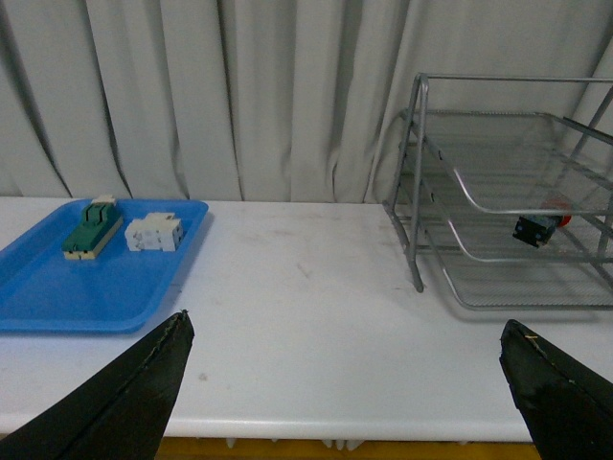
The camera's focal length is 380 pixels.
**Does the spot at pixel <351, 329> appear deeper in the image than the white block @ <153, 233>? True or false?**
False.

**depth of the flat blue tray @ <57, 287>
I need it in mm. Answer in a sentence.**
The distance between the lens and the flat blue tray @ <57, 287> is 519 mm.

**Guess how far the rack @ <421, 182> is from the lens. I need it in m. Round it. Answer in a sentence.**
Relative to the camera, the rack @ <421, 182> sits at a depth of 0.55 m.

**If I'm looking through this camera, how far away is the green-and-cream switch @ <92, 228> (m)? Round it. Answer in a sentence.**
The camera sees the green-and-cream switch @ <92, 228> at a depth of 0.59 m.

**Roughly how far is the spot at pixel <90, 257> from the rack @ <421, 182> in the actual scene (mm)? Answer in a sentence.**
The estimated distance from the rack @ <421, 182> to the spot at pixel <90, 257> is 502 mm.

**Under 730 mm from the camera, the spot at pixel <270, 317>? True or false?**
True.

